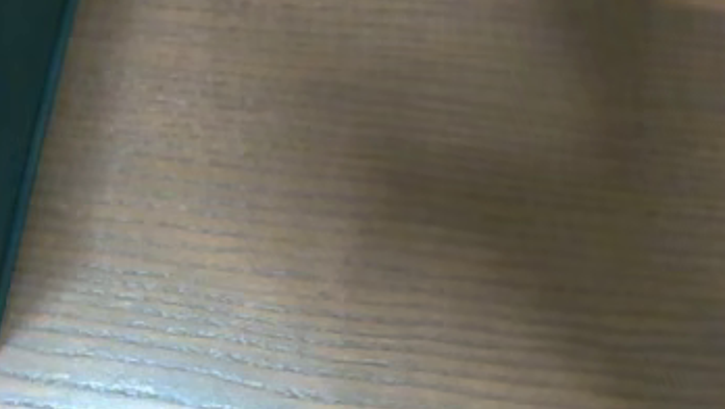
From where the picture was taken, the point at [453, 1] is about twenty-three centimetres away.
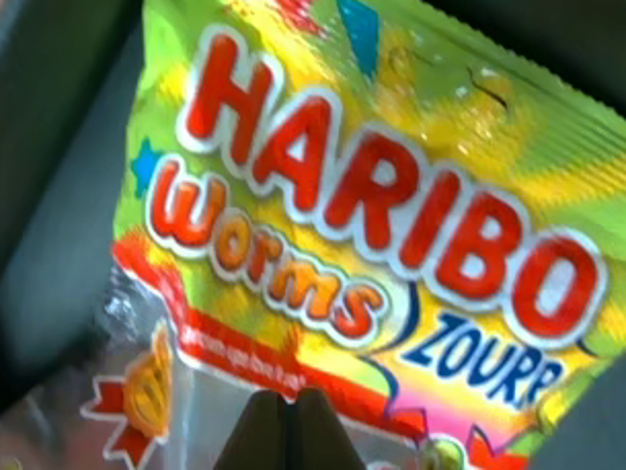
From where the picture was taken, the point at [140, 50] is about fourteen centimetres away.
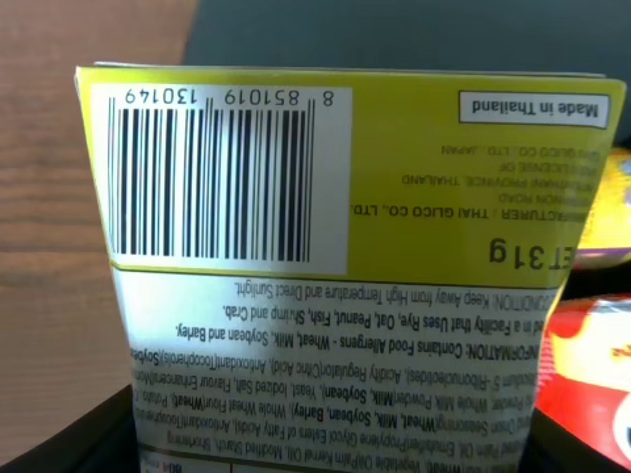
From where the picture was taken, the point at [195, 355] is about six centimetres away.
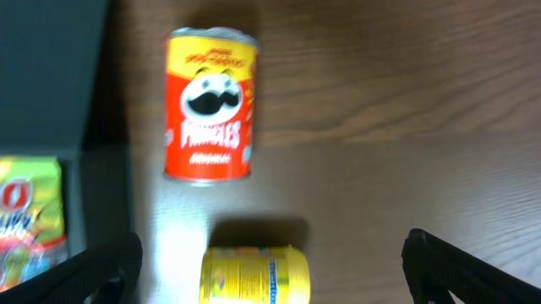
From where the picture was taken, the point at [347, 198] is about twenty-eight centimetres away.
